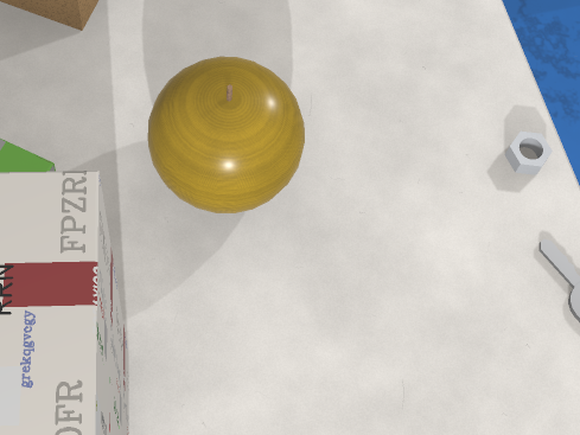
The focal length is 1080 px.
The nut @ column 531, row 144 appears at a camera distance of 567 mm.
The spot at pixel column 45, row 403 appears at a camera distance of 297 mm.
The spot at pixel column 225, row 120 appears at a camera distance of 484 mm.
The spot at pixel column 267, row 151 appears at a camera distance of 490 mm.
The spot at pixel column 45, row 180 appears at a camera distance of 324 mm.
